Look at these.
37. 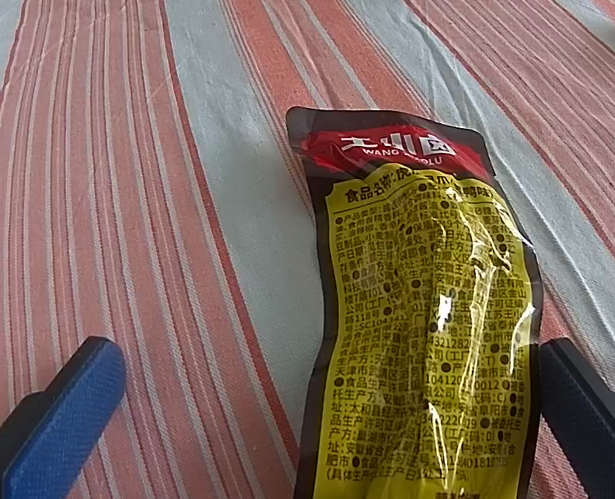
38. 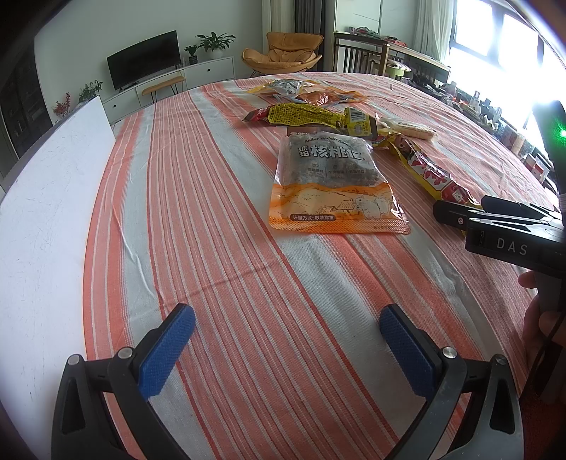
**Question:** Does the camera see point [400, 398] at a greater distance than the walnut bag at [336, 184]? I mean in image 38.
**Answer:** no

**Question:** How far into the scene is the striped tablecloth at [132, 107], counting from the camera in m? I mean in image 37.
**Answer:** 0.165

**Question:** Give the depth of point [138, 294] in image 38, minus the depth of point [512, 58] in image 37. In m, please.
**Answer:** -0.059

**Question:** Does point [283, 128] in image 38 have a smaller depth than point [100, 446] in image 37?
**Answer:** no

